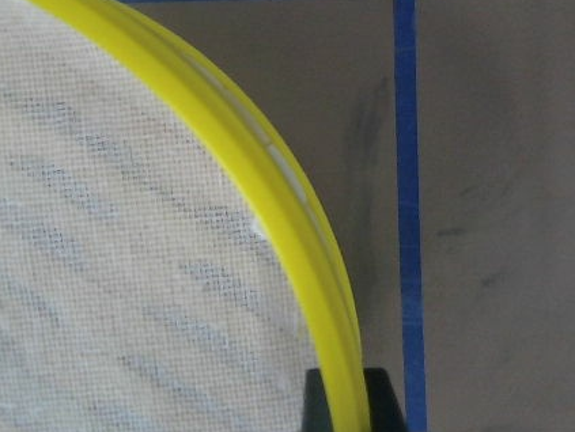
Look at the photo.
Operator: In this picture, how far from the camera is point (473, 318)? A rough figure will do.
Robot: Around 30 cm.
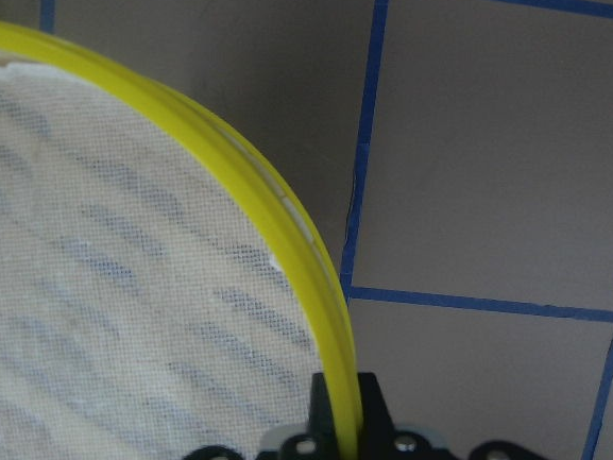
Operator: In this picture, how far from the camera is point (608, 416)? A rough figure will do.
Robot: Around 43 cm.
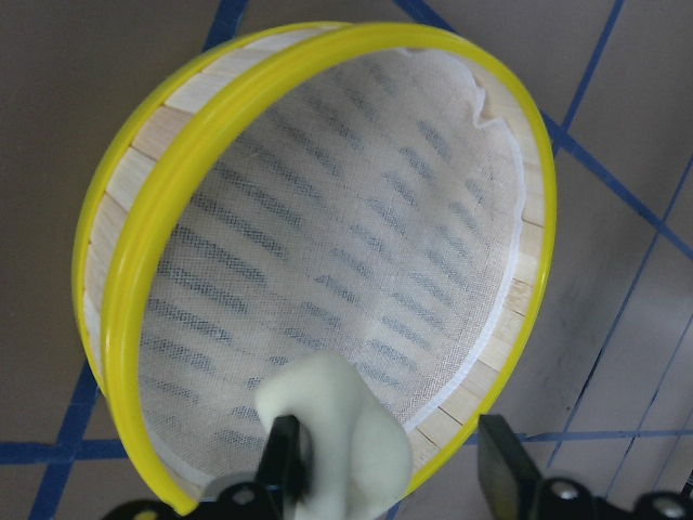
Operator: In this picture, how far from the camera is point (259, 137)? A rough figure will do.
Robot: Around 20 cm.
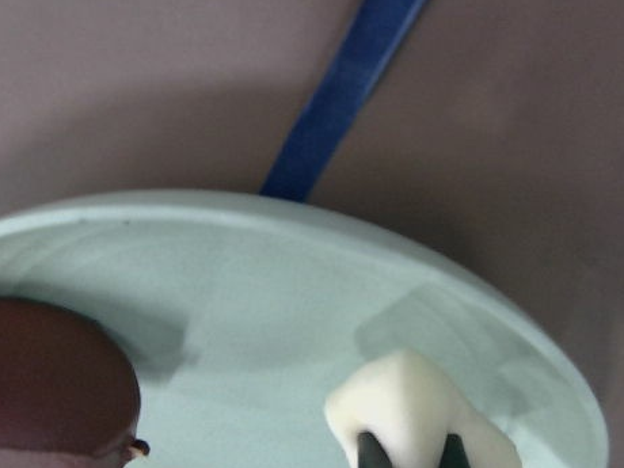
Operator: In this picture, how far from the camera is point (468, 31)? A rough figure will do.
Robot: Around 11 cm.
